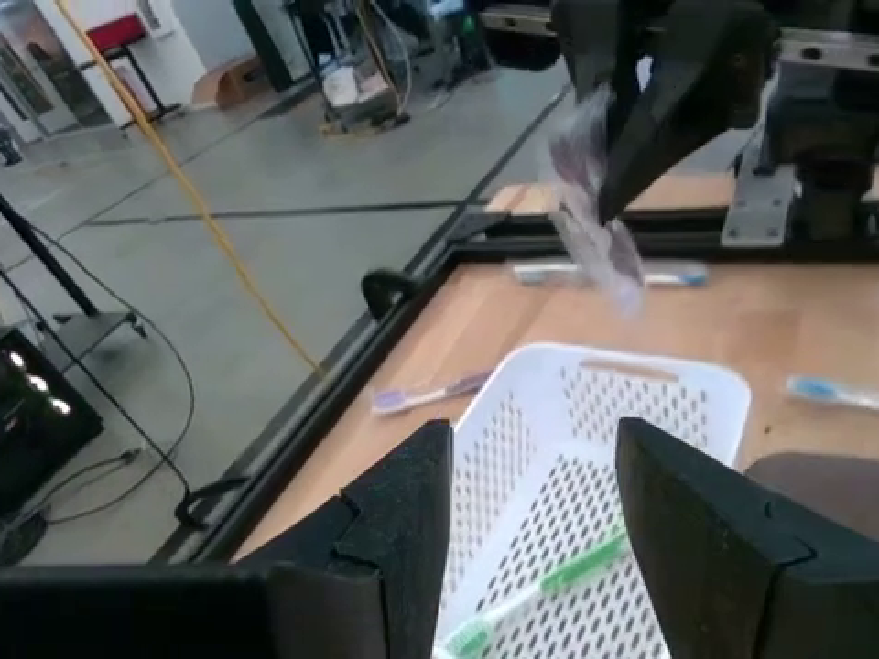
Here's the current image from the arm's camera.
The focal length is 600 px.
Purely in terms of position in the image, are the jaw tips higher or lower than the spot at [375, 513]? higher
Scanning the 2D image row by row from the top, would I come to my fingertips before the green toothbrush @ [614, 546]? yes
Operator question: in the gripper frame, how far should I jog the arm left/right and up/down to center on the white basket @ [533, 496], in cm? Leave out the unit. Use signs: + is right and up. [+2.7, -17.4]
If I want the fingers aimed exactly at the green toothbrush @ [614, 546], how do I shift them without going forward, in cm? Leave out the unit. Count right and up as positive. [+6.8, -17.1]
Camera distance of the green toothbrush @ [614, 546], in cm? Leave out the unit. 33.5
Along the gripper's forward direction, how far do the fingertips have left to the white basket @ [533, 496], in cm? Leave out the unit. 22.9
